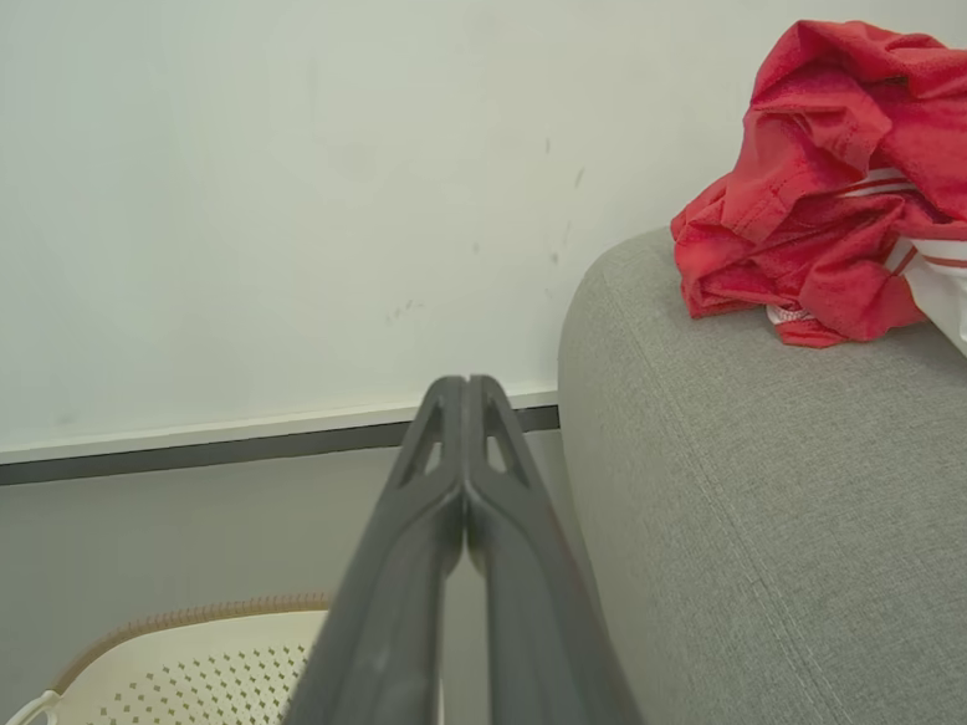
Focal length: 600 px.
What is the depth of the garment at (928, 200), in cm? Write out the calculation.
Actual size ~ 14.4 cm
Endpoints: (901, 325), (962, 50)
Size in pixels = sqrt((962 - 901)**2 + (325 - 50)**2) = 282 px
Distance = focal length * actual size / size in pixels = 600 * 14.4 / 282 = 30.6 cm
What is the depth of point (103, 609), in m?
0.671
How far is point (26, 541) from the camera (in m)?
0.768
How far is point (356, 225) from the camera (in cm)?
67.6
